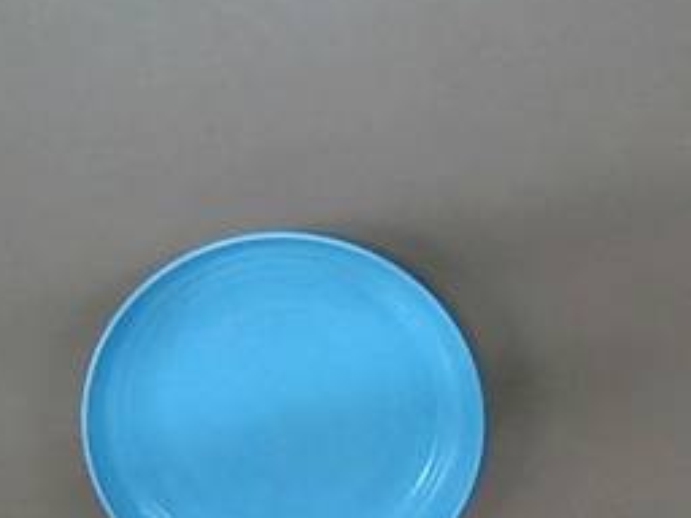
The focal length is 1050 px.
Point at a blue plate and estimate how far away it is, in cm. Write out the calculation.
Pixel: (284, 419)
Opposite edges: (82, 420), (481, 420)
Size in pixels = 481 - 82 = 399 px
Physical size ≈ 19.7 cm
Distance = focal length · physical size / size in pixels = 1050 · 19.7 / 399 = 51.8 cm
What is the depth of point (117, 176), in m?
0.50
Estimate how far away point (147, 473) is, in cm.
53.3
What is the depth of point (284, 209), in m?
0.51
